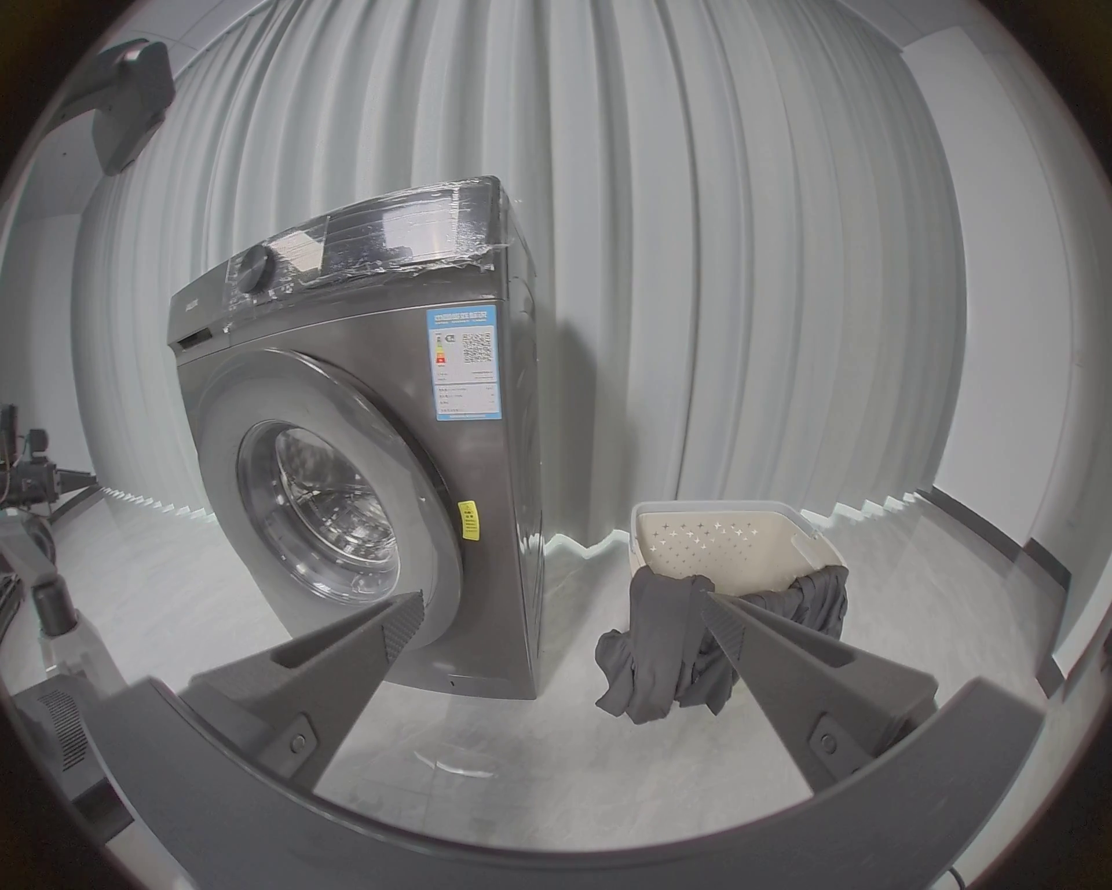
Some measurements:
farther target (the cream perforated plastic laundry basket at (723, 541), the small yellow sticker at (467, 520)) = cream perforated plastic laundry basket
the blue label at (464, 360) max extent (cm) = 10.9
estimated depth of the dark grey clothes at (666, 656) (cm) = 38.3
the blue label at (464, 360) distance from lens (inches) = 10.9
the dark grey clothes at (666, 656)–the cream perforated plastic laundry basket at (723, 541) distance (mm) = 339
